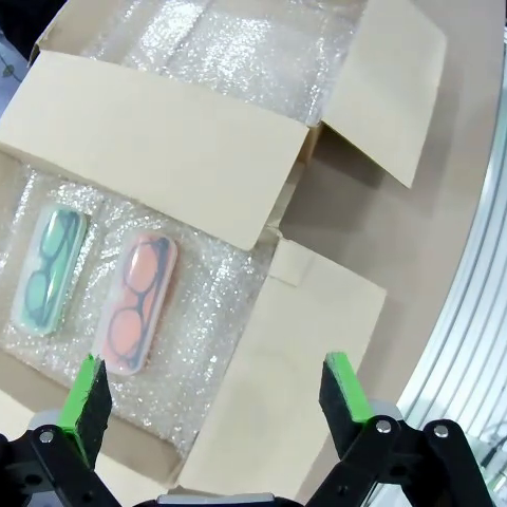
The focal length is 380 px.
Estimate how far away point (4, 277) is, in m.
0.479
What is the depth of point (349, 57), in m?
0.319
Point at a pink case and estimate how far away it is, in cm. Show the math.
Pixel: (130, 314)
Edges: (113, 372), (156, 231)
Apparent size = sqrt((156 - 113)**2 + (372 - 231)**2) = 147 px
Real size ~ 17.2 cm
Distance = focal length * real size / apparent size = 380 * 17.2 / 147 = 44.5 cm
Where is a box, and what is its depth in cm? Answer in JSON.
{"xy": [88, 120], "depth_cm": 37.3}
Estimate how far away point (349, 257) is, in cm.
40.0
